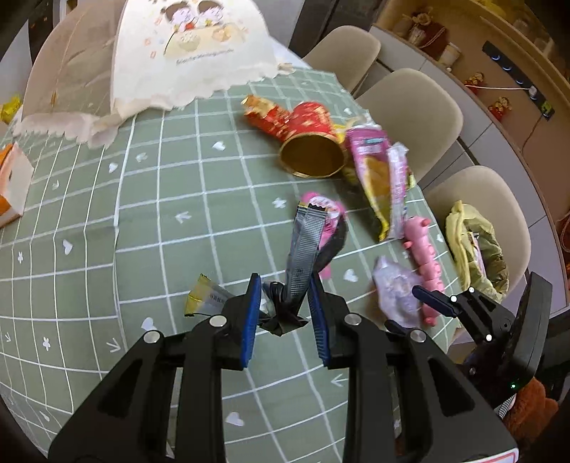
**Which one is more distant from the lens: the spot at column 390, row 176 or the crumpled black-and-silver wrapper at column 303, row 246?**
spot at column 390, row 176

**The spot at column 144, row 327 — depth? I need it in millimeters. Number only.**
144

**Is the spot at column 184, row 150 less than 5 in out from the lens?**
Nope

